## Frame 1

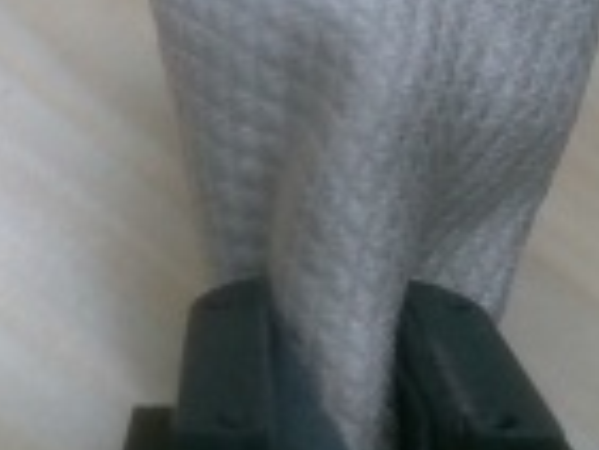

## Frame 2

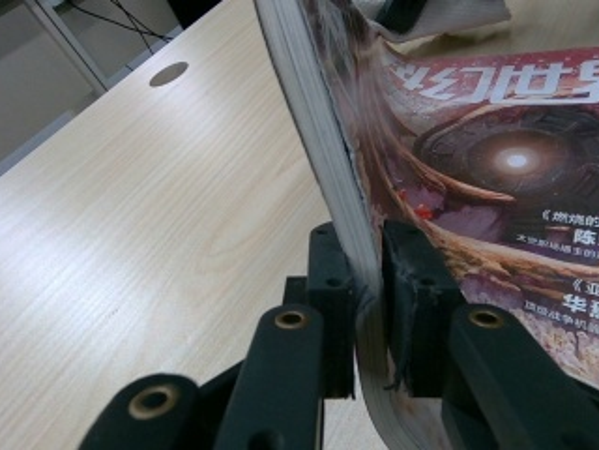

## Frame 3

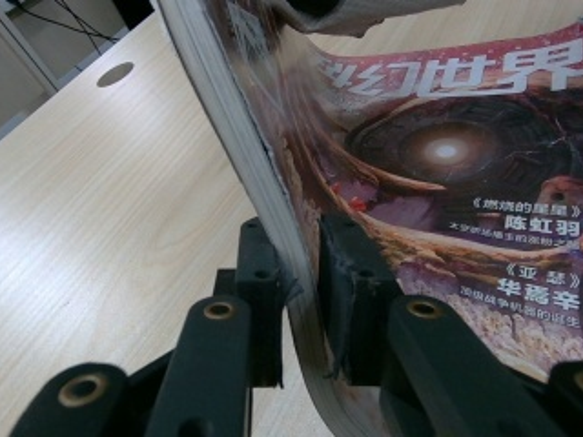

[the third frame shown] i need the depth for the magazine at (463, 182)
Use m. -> 0.194
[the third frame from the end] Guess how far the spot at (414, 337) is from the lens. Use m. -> 0.091
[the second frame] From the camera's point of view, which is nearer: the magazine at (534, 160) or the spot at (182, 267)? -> magazine at (534, 160)
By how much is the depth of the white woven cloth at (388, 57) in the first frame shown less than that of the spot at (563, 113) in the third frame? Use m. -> 0.121
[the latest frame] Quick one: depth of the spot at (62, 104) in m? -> 0.445
